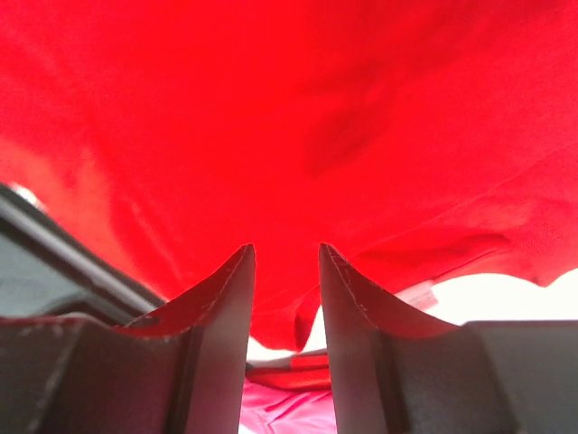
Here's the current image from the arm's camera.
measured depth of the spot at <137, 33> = 0.126m.
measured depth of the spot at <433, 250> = 0.193m.
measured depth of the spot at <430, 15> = 0.120m.
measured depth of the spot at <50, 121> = 0.148m.
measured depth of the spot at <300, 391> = 0.301m.
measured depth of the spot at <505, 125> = 0.146m.
